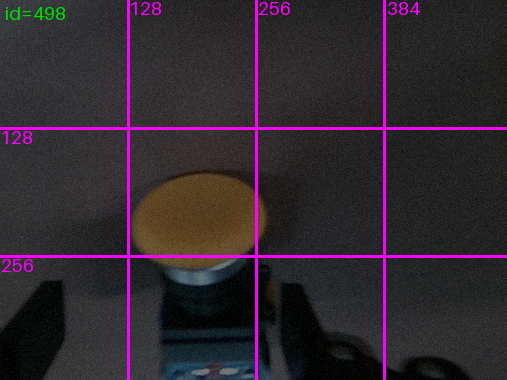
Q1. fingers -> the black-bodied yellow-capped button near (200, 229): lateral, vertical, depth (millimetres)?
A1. 9 millimeters to the right, 38 millimeters up, 32 millimeters back

